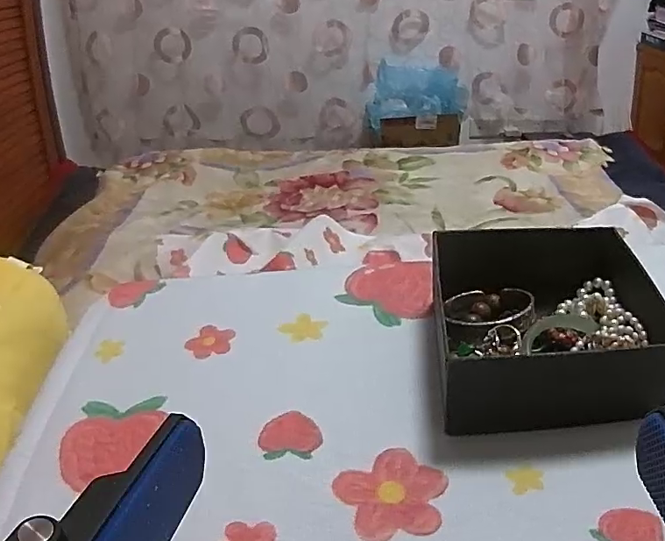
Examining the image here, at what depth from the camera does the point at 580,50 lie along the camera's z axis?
1918mm

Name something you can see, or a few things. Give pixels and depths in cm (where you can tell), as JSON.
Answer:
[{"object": "silver bangle", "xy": [489, 302]}, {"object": "floral bedspread", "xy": [352, 195], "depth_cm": 125.1}, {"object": "pearl strand", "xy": [607, 313]}, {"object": "black open box", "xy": [558, 378], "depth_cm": 24.5}]

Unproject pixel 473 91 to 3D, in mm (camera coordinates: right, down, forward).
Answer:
(563, -736, 2070)

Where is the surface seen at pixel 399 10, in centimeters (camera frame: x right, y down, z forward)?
(23.3, -101.9, 193.5)

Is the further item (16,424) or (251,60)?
(251,60)

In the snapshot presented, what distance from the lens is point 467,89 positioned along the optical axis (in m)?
2.072

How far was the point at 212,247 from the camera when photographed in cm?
94.9

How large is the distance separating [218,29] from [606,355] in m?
2.070

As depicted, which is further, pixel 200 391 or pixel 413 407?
pixel 200 391

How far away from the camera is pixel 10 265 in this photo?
24.63 inches

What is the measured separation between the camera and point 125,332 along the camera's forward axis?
0.386m

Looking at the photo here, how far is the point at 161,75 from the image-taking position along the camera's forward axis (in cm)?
204.1

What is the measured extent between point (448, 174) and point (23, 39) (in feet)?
3.618

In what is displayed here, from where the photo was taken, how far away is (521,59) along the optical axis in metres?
1.976

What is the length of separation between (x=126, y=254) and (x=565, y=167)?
1.075 meters

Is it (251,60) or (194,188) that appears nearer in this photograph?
(194,188)

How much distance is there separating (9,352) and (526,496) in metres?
0.586

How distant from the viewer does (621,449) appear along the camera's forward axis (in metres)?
0.246
